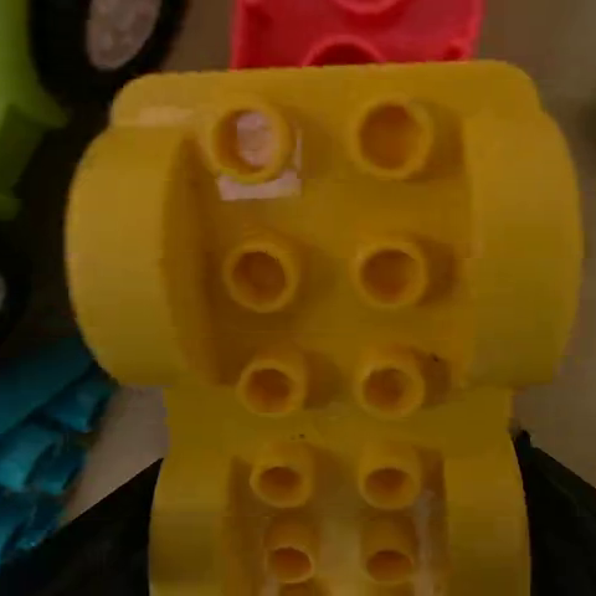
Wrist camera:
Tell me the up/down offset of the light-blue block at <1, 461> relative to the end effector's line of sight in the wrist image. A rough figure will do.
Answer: 0.02 m up.
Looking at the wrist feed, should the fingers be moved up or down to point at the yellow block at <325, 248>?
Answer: Up.
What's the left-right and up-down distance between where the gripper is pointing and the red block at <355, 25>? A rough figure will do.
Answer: 0.00 m to the right, then 0.08 m up.
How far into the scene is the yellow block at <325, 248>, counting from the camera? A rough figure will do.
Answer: 0.06 m.
